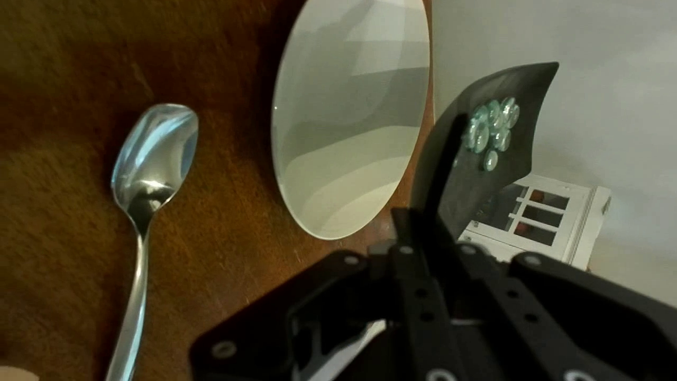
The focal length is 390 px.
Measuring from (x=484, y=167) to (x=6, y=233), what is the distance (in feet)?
0.699

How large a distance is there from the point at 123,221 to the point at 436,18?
2.051 meters

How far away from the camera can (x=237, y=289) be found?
291 millimetres

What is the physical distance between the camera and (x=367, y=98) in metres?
0.349

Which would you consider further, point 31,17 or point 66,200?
point 66,200

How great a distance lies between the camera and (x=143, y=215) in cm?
20.2

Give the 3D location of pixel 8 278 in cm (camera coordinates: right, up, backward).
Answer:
(-14.3, -3.7, -16.7)

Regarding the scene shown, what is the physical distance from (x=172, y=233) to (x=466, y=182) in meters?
0.167

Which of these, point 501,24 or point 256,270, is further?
point 501,24

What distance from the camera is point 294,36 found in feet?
0.729

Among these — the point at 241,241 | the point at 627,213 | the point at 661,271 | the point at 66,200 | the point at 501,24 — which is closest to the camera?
the point at 66,200

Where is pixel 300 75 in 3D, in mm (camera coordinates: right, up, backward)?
(-28, 80, -265)

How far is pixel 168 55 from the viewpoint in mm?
195

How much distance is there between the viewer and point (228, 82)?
230mm

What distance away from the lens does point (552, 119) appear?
75.64 inches

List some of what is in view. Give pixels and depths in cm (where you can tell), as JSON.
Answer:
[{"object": "black plate", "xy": [473, 186]}, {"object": "white bowl", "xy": [351, 122], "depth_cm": 34.1}]

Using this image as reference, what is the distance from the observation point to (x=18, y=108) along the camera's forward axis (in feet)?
0.502

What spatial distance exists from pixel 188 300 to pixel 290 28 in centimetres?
19.1
